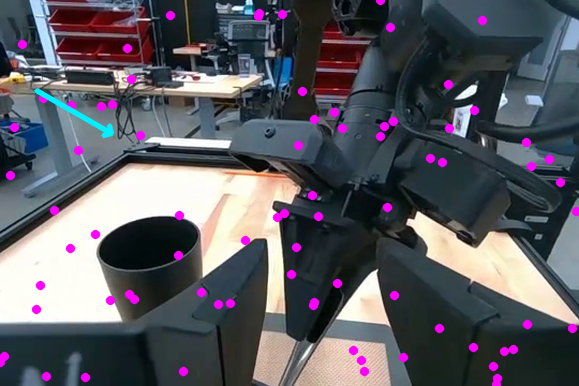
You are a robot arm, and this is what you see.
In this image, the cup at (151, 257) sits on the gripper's left.
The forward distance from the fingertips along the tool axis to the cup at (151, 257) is 7 in.
